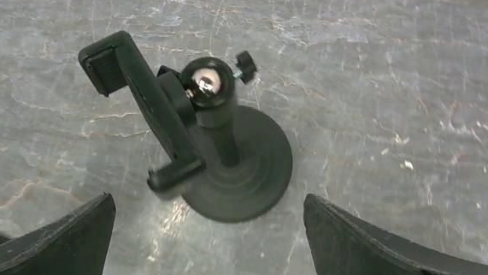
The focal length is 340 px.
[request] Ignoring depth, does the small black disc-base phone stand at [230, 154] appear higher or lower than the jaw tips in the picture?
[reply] Higher
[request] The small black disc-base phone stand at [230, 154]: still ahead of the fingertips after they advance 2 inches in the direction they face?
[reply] Yes
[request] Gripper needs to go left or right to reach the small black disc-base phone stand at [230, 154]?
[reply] Right
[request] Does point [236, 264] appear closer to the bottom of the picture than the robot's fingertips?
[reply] Yes
